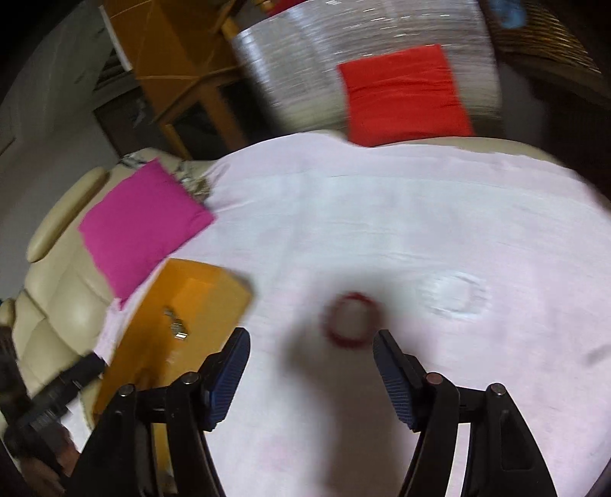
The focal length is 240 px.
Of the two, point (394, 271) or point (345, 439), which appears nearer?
point (345, 439)

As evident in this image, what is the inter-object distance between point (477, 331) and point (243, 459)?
0.257 meters

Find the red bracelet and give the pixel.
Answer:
[349, 343]

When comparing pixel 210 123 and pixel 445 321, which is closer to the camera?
pixel 445 321

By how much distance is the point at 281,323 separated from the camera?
265 millimetres

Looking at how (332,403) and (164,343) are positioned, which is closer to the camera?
(332,403)

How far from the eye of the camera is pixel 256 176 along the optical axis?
0.603m

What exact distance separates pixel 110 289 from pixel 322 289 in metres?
0.701

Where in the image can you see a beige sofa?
[57,306]

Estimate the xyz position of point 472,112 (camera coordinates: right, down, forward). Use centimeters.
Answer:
(61.7, -59.3, 57.3)

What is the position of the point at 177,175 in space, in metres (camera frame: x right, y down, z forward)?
(-0.486, -0.346, 0.720)

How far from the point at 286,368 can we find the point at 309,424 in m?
0.065

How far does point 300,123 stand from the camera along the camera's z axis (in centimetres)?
91.4

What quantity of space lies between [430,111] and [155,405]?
2.650 feet

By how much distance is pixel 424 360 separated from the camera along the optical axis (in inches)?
6.92

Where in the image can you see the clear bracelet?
[439,306]

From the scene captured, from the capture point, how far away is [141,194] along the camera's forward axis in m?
0.549

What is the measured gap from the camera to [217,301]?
259 millimetres

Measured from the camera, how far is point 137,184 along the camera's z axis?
55.7 cm

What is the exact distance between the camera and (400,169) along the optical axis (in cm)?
39.9
